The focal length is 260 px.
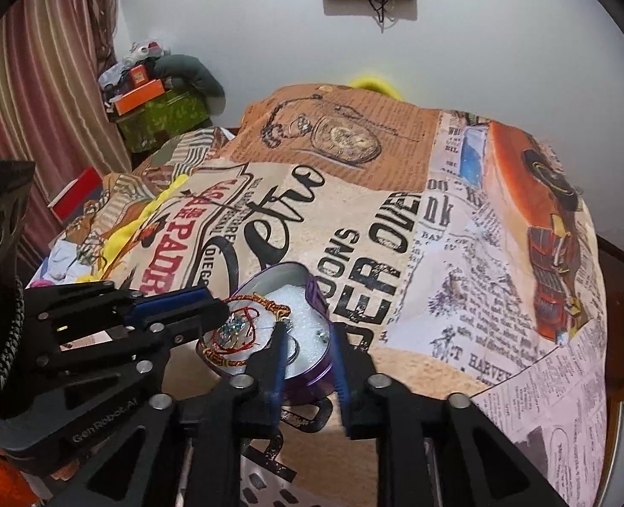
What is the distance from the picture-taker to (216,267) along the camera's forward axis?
241mm

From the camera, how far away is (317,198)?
12.28 inches

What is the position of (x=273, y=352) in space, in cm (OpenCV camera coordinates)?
(-1.5, 3.8, 9.6)

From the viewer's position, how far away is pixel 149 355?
0.089 meters

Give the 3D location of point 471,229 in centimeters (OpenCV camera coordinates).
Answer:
(18.4, -3.0, 26.3)

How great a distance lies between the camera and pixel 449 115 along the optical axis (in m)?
0.517

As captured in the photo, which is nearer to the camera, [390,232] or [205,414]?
[205,414]

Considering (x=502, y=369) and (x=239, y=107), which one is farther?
(x=239, y=107)

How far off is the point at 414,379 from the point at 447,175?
0.347 metres

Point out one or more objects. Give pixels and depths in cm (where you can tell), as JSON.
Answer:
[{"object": "grey cushion", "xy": [192, 72], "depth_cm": 109.5}, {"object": "purple heart-shaped tin", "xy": [314, 375], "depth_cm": 12.9}, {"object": "small stud earring", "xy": [322, 336]}, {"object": "bedspread", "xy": [441, 262], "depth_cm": 22.3}]

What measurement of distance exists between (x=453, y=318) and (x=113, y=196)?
0.975 metres

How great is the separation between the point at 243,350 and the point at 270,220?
0.469 ft

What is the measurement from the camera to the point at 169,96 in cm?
112.5

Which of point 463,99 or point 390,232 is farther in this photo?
point 463,99

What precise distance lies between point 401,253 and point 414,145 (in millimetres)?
346

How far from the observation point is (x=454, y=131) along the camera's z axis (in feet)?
1.611

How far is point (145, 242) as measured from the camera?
27.0 centimetres

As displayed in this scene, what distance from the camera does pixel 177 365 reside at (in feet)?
0.602
